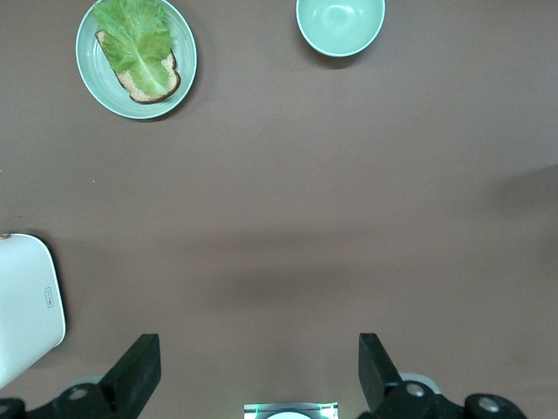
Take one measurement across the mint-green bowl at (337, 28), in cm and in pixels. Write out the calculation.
Physical span: about 12.4 cm
Edge pixels: (300, 28), (380, 28)
Apparent span = 380 - 300 = 80 px
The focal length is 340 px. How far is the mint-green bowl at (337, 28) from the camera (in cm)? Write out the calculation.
Depth = focal length * physical span / apparent span = 340 * 12.4 / 80 = 52.7 cm
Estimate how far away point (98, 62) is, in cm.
56.2
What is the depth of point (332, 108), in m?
0.585
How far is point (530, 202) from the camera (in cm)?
60.9
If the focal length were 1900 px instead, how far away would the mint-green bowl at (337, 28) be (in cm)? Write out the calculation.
Depth = focal length * physical span / apparent span = 1900 * 12.4 / 80 = 294.5 cm
